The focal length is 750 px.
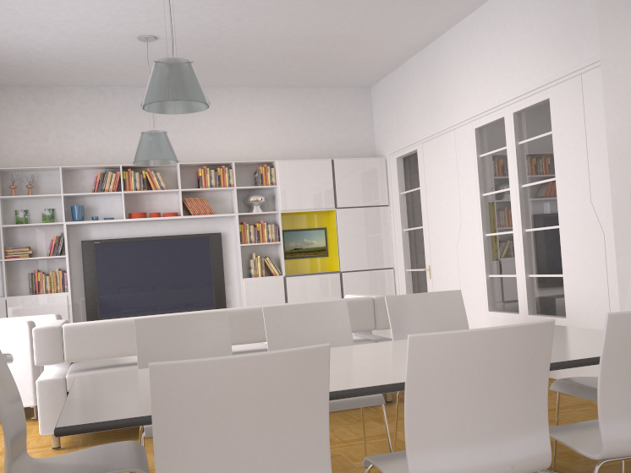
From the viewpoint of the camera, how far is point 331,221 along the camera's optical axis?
990 cm

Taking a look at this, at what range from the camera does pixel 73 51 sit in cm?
794

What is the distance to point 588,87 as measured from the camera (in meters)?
5.63

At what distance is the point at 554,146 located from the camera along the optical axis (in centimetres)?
612

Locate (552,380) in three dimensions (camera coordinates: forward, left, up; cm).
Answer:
(623, -201, -122)

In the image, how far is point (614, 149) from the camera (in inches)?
202

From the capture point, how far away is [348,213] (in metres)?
9.75

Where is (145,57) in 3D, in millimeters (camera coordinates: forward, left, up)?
(8270, 1824, 1939)

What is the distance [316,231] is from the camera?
9.94 meters

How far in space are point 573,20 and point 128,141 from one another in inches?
225

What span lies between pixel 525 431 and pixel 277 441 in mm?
769

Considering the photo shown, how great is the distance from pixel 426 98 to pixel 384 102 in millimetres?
1383

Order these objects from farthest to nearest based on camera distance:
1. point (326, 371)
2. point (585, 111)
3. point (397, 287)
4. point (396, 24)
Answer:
1. point (397, 287)
2. point (396, 24)
3. point (585, 111)
4. point (326, 371)

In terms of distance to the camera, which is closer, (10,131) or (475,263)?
(475,263)

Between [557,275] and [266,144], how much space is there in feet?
15.8

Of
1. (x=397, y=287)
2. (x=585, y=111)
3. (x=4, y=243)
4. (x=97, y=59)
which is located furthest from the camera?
(x=397, y=287)

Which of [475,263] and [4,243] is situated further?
[4,243]

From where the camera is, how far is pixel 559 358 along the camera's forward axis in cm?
274

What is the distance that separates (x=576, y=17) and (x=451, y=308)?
9.31 feet

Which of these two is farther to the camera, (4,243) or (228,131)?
(228,131)

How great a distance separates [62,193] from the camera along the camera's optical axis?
29.2ft

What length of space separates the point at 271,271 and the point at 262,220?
0.66 m

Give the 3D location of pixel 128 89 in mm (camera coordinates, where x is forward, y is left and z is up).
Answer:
(9525, 2310, 1822)
